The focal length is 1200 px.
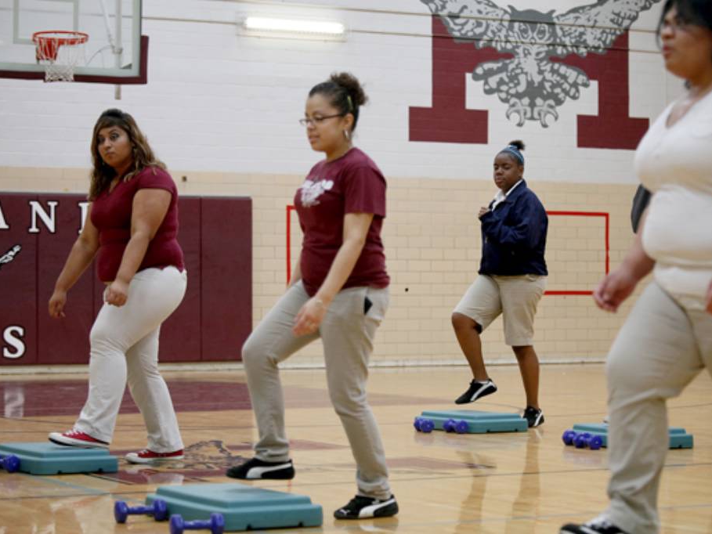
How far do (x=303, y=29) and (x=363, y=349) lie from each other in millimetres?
11603

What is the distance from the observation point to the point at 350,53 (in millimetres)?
15917

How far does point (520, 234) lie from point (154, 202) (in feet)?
10.1

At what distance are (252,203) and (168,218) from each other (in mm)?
9088

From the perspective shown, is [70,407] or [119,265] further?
[70,407]

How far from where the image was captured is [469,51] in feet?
54.3

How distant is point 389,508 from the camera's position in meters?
4.78

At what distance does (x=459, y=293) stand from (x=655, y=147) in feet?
42.8

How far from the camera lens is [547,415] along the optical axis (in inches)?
377

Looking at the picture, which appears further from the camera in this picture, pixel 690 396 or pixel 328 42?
pixel 328 42

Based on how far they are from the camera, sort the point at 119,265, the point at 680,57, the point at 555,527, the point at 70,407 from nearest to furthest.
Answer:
the point at 680,57
the point at 555,527
the point at 119,265
the point at 70,407

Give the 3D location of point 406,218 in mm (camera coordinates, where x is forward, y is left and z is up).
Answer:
(16164, -684, 647)

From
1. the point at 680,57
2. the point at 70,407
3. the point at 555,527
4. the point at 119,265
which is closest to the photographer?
the point at 680,57

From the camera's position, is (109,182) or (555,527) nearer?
(555,527)

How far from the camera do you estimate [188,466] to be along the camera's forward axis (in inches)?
247

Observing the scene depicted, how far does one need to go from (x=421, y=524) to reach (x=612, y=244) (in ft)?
43.1

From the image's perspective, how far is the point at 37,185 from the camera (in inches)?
573

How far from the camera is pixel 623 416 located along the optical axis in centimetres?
334

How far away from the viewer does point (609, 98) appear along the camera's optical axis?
1719cm

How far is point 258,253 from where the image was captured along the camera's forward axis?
15.5 meters

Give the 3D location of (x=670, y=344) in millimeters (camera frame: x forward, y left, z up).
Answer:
(3308, -867, -213)

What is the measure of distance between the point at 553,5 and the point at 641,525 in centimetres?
1462

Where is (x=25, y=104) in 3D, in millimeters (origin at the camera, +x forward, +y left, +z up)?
(14408, 3942, 1939)
